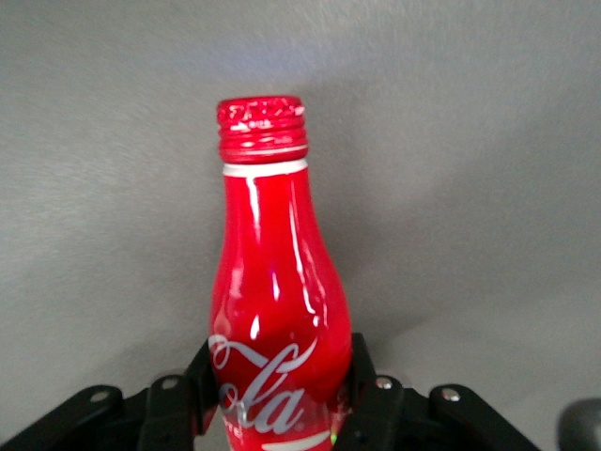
the spot at pixel (208,31) depth (centimeters) = 13.3
distance between the spot at pixel (551,191) and the spot at pixel (148,430) (centimeters) = 17.3
farthest of the spot at pixel (18,93) and the spot at pixel (148,430) = spot at pixel (18,93)
depth of the spot at pixel (488,256) (centimeters) = 16.3
the spot at pixel (359,161) z distance from camera (centimeters) = 14.9
viewer distance to the spot at pixel (551,191) (centimeters) = 15.7
distance the spot at pixel (208,31) to the spot at pixel (18,93) (centimeters) = 7.6
estimated depth of the spot at pixel (425,171) (centimeters) = 15.1
